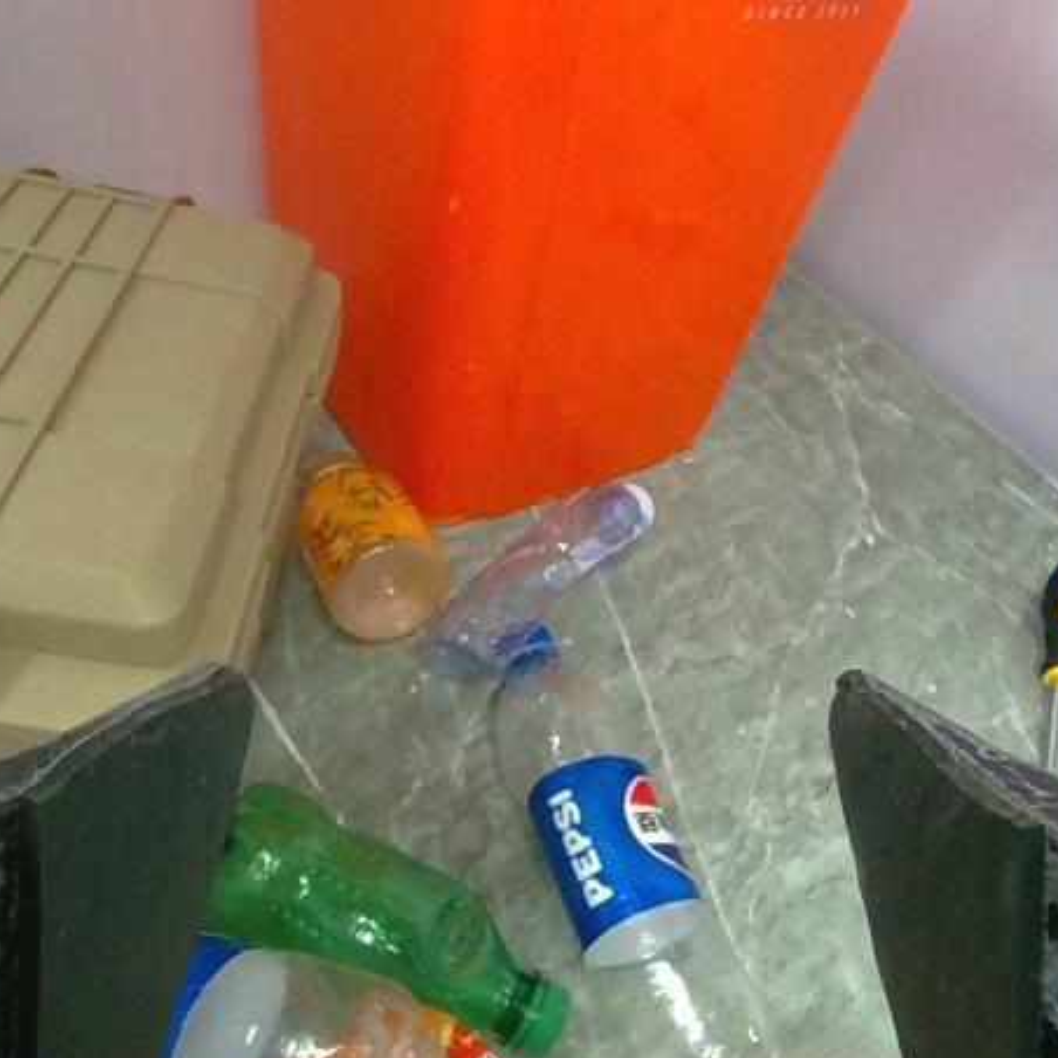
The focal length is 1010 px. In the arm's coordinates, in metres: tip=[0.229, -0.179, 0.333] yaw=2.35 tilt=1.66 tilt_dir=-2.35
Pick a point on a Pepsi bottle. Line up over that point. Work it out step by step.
Pepsi bottle: at (665, 984)
Where the gripper would land: below the picture
Error right in the picture ~ 0.118 m
Error up in the picture ~ 0.091 m
Picture right, in the arm's axes = (cos(yaw), sin(yaw)) = (cos(2.35), sin(2.35)) = (-0.703, 0.711)
Picture up, in the arm's axes = (-sin(yaw), cos(yaw)) = (-0.711, -0.703)
Move = error right * picture right + error up * picture up = 0.118 * (-0.703, 0.711) + 0.091 * (-0.711, -0.703) = (-0.148, 0.020) m
New position = tip + move = (0.229, -0.179) + (-0.148, 0.020) = (0.081, -0.159) m
Distance to move = sqrt((-0.148)**2 + 0.020**2) = 0.149 m
Lined up already (within 0.02 m)? 0.149 >= 0.02, so no
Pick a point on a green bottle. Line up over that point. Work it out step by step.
Green bottle: at (321, 895)
Where the gripper would land: below the picture
Error right in the picture ~ -0.036 m
Error up in the picture ~ 0.087 m
Picture right, in the arm's axes = (cos(yaw), sin(yaw)) = (cos(2.35), sin(2.35)) = (-0.703, 0.711)
Picture up, in the arm's axes = (-sin(yaw), cos(yaw)) = (-0.711, -0.703)
Move = error right * picture right + error up * picture up = -0.036 * (-0.703, 0.711) + 0.087 * (-0.711, -0.703) = (-0.037, -0.087) m
New position = tip + move = (0.229, -0.179) + (-0.037, -0.087) = (0.192, -0.266) m
Distance to move = sqrt((-0.037)**2 + (-0.087)**2) = 0.095 m
Lined up already (within 0.02 m)? 0.095 >= 0.02, so no
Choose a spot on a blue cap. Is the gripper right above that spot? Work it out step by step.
Blue cap: at (527, 649)
Where the gripper would land: below the picture
Error right in the picture ~ 0.042 m
Error up in the picture ~ 0.241 m
Picture right, in the arm's axes = (cos(yaw), sin(yaw)) = (cos(2.35), sin(2.35)) = (-0.703, 0.711)
Picture up, in the arm's axes = (-sin(yaw), cos(yaw)) = (-0.711, -0.703)
Move = error right * picture right + error up * picture up = 0.042 * (-0.703, 0.711) + 0.241 * (-0.711, -0.703) = (-0.201, -0.140) m
New position = tip + move = (0.229, -0.179) + (-0.201, -0.140) = (0.028, -0.319) m
Distance to move = sqrt((-0.201)**2 + (-0.140)**2) = 0.245 m
Lined up (within 0.02 m)? 0.245 >= 0.02, so no
